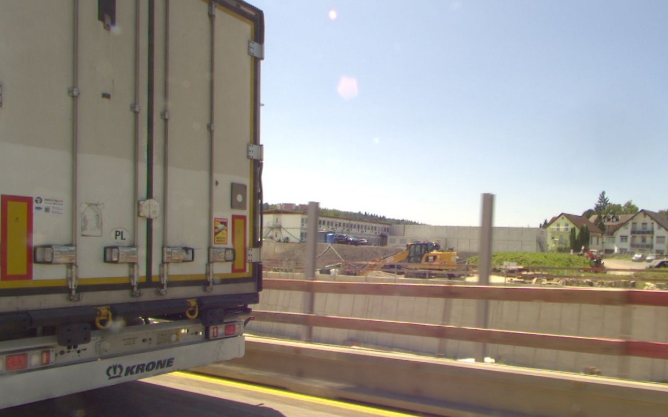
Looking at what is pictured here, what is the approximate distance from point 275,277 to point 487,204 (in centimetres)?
748

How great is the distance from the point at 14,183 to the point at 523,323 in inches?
1248

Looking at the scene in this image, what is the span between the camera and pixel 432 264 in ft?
130

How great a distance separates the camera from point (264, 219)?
5169mm

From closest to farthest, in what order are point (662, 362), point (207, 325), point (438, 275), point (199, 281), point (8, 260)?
point (8, 260), point (199, 281), point (207, 325), point (662, 362), point (438, 275)

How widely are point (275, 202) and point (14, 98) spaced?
2.38 meters

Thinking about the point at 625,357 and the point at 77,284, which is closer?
the point at 77,284

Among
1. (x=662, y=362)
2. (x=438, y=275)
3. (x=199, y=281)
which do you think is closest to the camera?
(x=199, y=281)

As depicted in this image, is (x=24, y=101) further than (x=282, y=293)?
No

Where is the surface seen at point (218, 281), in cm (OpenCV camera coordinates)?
(-99, 62, 464)

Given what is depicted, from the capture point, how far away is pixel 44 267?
3494 mm

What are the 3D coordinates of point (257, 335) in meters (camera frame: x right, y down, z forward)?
(-0.74, 1.21, 5.24)

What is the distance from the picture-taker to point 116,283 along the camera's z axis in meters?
3.88

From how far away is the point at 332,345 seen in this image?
3880 centimetres

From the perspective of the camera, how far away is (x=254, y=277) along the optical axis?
5.00 m

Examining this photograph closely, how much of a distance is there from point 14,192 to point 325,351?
1407 inches

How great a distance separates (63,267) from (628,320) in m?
4.88

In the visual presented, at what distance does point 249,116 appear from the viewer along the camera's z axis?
16.8ft

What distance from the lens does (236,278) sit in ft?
15.7

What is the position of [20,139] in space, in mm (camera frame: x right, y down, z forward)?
(-1901, -398, 3428)

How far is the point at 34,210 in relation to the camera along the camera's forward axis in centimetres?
350

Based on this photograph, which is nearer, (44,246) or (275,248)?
(44,246)

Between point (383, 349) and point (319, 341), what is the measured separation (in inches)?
244
